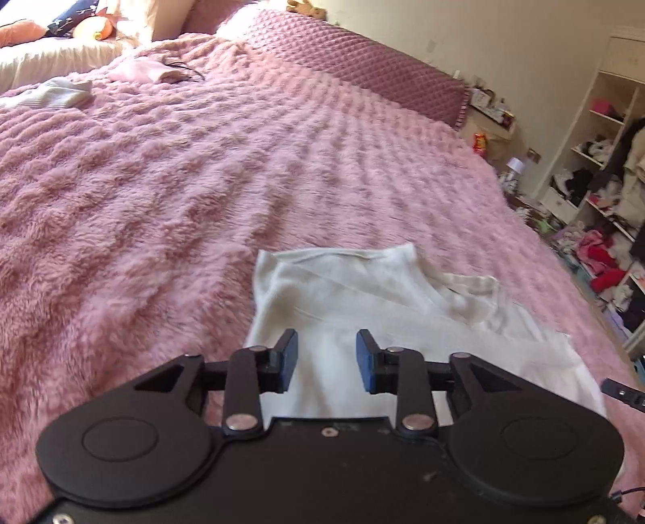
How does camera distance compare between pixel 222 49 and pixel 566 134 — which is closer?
pixel 222 49

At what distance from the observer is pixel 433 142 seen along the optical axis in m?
1.347

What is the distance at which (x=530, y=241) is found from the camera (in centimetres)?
74.8

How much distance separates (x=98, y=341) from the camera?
5.92 inches

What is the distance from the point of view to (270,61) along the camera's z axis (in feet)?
4.532

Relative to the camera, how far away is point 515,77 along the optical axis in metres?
1.697

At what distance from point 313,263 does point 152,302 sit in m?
0.160

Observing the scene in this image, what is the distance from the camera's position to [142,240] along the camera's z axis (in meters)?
0.241

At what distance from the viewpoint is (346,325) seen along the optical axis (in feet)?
0.840

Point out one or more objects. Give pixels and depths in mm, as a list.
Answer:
- pink bed (161,202): 291 mm

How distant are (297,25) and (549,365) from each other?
1.928 metres

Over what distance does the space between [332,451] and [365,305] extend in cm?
23.8

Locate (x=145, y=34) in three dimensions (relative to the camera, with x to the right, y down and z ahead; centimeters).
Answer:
(-83.5, -102.7, 86.5)

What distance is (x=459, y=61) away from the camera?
1706 mm

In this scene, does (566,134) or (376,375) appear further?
(566,134)

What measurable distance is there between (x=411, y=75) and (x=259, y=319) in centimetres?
190.0

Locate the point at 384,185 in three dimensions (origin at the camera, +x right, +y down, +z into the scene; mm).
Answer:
(104, -153, 574)

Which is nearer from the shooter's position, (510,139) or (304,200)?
(304,200)
